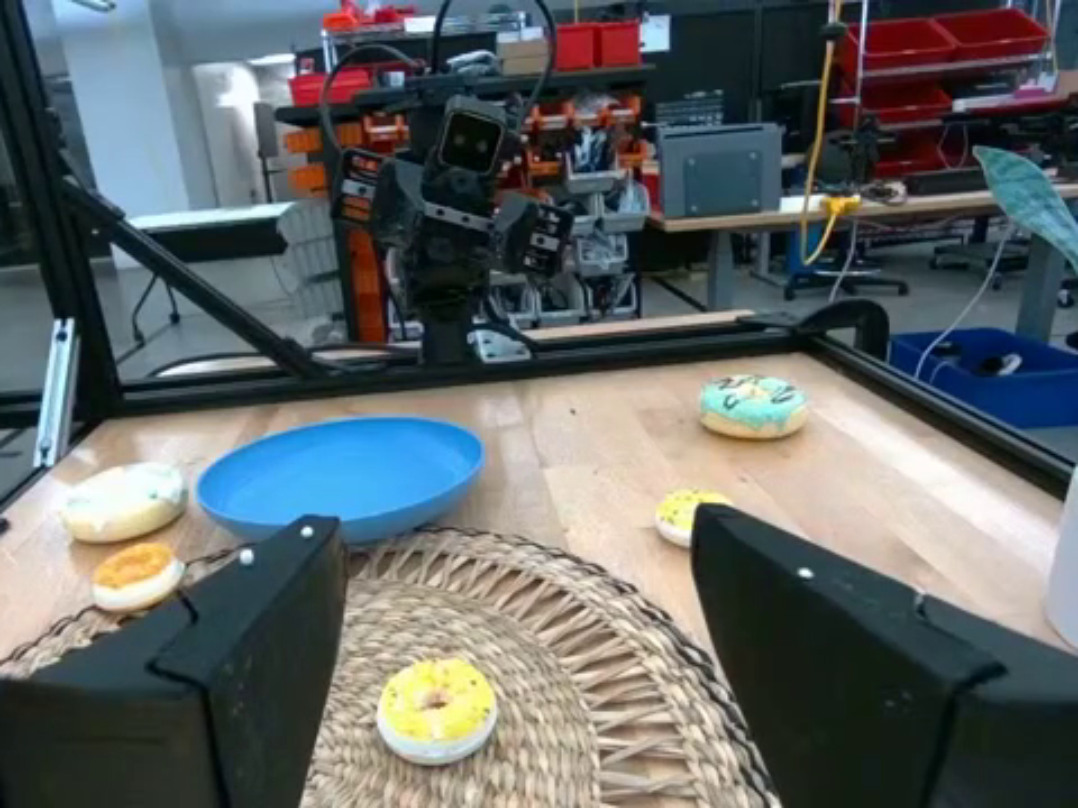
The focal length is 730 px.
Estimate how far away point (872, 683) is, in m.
0.068
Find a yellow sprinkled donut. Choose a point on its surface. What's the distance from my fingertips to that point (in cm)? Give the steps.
Where the fingertips would meet: at (524, 535), depth ≈ 10.9 cm
Yellow sprinkled donut: at (436, 699), depth ≈ 29.0 cm
Ahead = object depth − fingertip depth = 29.0 − 10.9 = 18.1 cm
Right of the fingertips ≈ -1.7 cm
Down from the fingertips ≈ 9.7 cm
Straight-line distance = √(ahead² + right² + down²) = √(18.1² + (-1.7)² + 9.7²) = 20.6 cm
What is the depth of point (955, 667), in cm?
6.0
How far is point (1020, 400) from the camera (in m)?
2.552
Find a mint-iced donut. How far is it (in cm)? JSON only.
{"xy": [751, 405], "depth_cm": 55.0}
